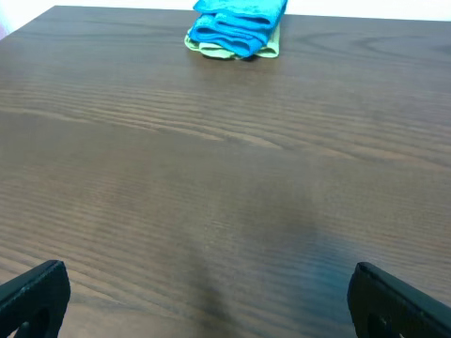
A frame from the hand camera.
the blue cloth at <236, 23> alignment move from the gripper axis (centimetres) = right 4.1, up 6.8
approach-axis distance from fingertips to the blue cloth at <236, 23> (centimetres) = 38.6
